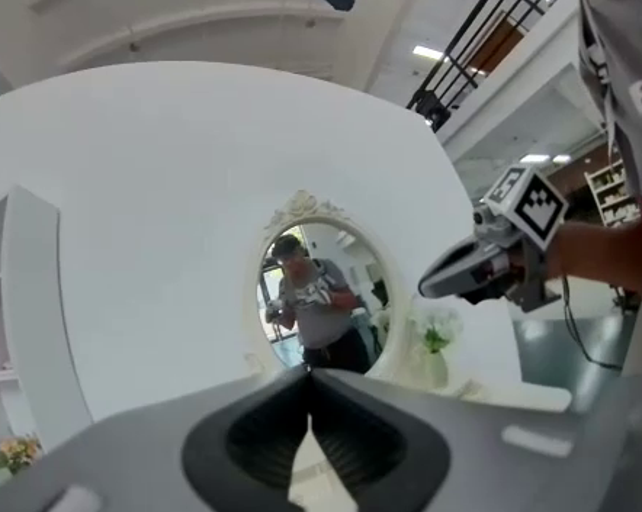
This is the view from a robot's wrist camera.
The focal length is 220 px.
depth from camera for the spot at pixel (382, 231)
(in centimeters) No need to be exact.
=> 83 cm
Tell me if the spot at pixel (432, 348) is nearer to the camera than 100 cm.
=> yep
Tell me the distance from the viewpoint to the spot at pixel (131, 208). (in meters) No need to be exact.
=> 0.63 m
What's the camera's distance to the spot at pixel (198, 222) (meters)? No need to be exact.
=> 0.67 m
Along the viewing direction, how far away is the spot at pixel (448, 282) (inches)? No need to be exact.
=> 9 in
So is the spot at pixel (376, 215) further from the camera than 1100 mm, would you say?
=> nope
